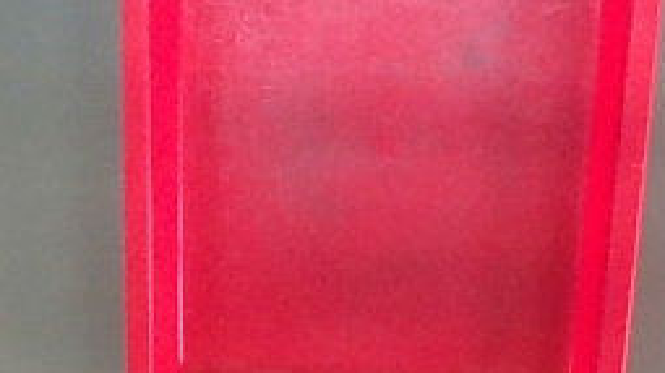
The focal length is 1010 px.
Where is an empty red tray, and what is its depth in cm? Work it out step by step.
Pixel: (389, 147)
Opposite edges: (126, 140), (647, 162)
Size in the image = sqrt((647 - 126)^2 + (162 - 140)^2) = 521 px
True size: about 26.4 cm
Depth = focal length * true size / size in the image = 1010 * 26.4 / 521 = 51.2 cm
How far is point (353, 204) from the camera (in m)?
0.545
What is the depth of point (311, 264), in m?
0.553
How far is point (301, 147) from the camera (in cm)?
54.0
